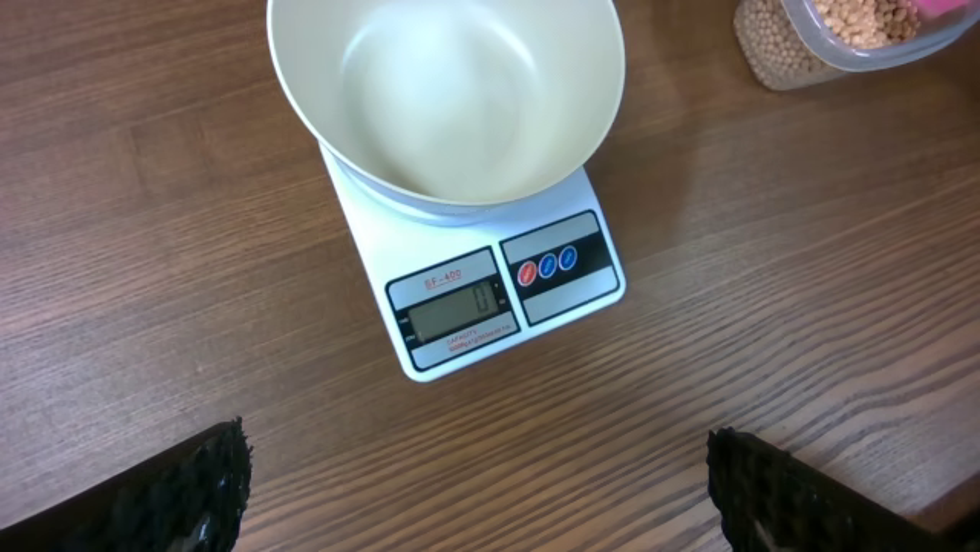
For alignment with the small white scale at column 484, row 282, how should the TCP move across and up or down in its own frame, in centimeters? Move 0.4 cm to the left and 6.2 cm down.
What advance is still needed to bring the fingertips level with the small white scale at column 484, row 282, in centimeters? 19.5 cm from the fingertips.
